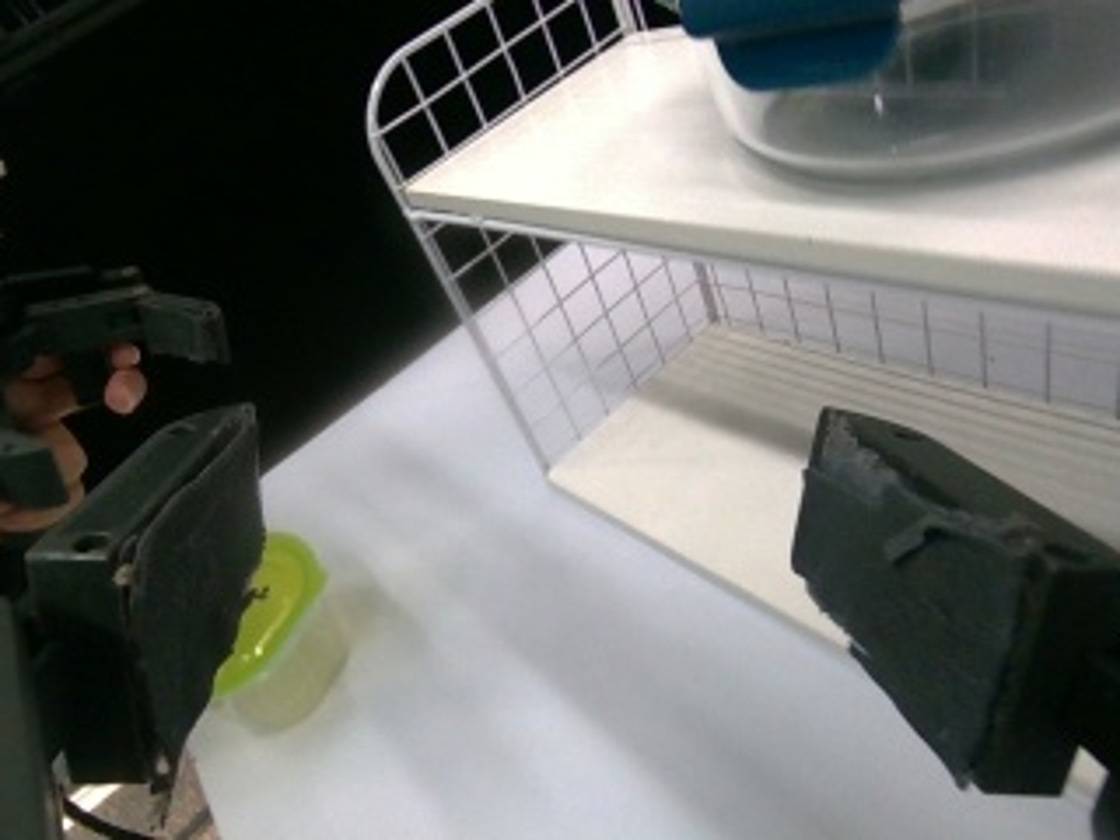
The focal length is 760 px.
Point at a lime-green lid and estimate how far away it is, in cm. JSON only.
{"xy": [292, 575], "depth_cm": 39.1}
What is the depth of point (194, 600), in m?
0.079
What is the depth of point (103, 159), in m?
1.014
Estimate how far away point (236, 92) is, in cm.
106.6
